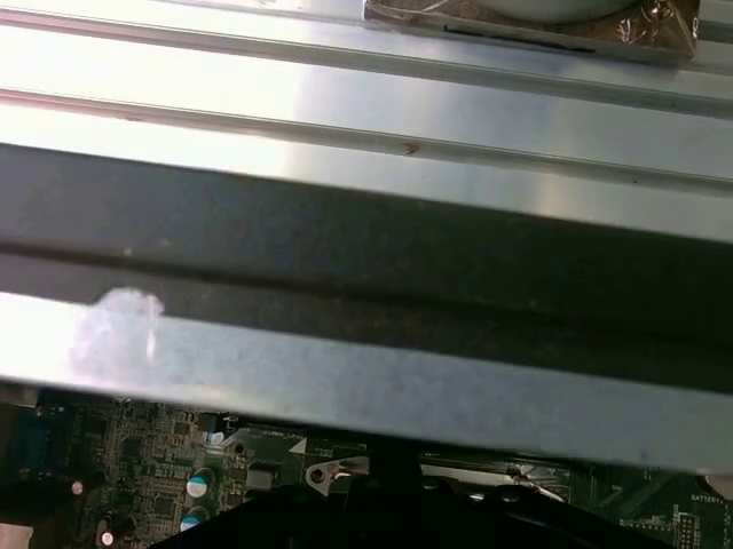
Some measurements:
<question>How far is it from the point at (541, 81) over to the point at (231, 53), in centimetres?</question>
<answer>15.1</answer>
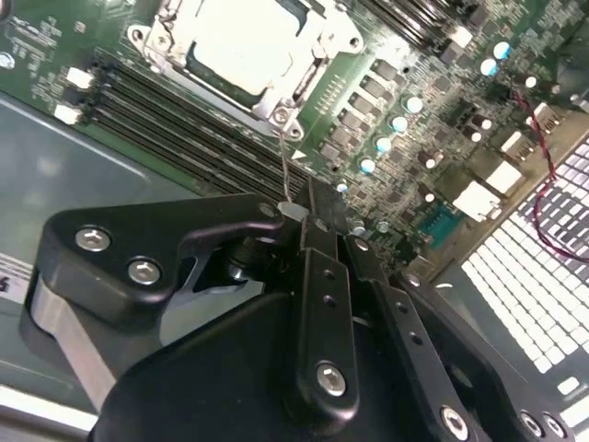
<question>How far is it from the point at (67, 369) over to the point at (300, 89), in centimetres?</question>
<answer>16.4</answer>
